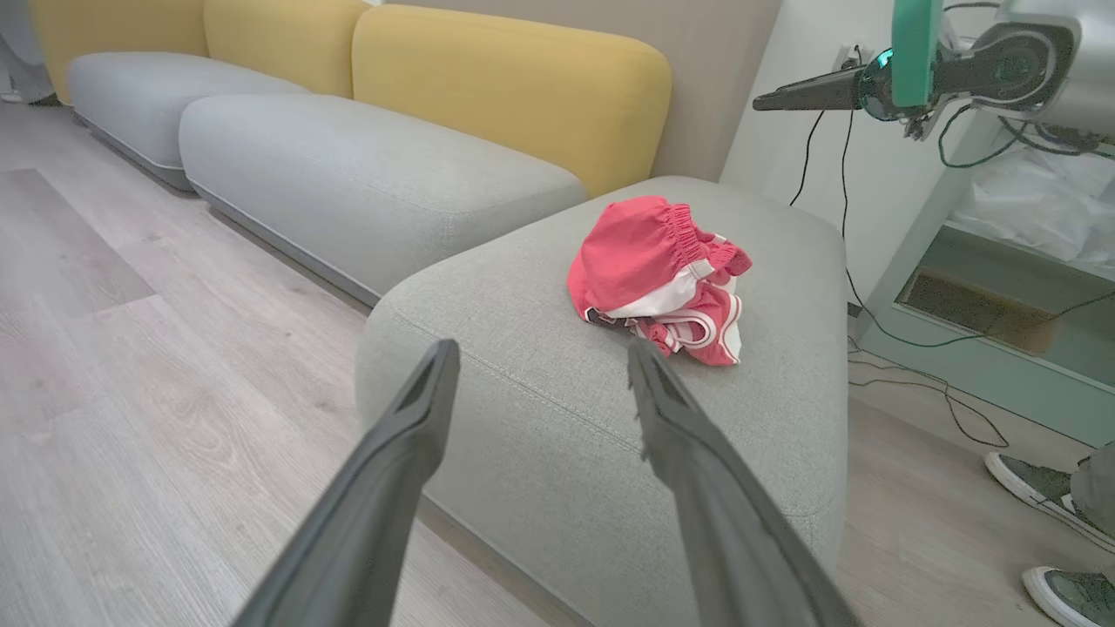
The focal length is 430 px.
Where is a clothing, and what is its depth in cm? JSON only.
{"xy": [653, 269], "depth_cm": 41.2}
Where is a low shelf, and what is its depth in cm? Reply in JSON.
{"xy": [1003, 306], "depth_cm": 110.7}
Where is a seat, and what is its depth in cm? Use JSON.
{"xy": [522, 417], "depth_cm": 41.4}
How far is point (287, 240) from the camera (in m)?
1.067
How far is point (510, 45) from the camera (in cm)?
123.2
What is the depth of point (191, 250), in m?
1.151
